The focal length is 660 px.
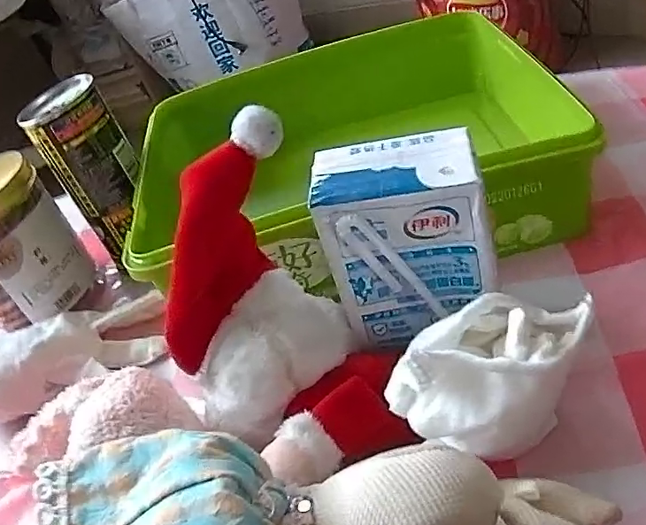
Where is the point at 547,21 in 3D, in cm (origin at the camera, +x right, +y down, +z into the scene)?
(38.6, -42.1, 103.2)

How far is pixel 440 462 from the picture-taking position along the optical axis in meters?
0.168

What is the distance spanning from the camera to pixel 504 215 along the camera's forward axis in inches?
12.59

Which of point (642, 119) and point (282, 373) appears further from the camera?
point (642, 119)

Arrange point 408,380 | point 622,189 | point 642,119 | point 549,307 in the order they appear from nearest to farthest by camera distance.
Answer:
1. point 408,380
2. point 549,307
3. point 622,189
4. point 642,119

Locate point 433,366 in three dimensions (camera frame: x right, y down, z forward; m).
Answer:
(0.034, 0.030, 0.198)

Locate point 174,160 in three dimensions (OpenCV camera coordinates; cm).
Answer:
(-9.8, -7.1, 43.8)

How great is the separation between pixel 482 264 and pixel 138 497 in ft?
0.492

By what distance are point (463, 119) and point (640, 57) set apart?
795 millimetres

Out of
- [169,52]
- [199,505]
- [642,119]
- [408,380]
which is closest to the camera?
[199,505]

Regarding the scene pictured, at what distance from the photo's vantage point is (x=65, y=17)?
122.6cm

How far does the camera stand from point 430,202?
228mm

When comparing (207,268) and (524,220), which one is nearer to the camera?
(207,268)

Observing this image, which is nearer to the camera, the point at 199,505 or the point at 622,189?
the point at 199,505

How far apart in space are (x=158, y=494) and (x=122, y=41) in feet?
4.269

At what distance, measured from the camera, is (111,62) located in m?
1.324

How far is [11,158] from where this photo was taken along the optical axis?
38.1cm

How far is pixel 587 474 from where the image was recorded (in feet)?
0.764

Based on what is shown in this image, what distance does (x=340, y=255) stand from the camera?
24.8 centimetres

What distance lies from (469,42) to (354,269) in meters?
0.276

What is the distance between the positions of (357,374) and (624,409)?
0.114 meters

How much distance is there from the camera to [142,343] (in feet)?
1.175

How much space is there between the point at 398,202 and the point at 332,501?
10.8cm
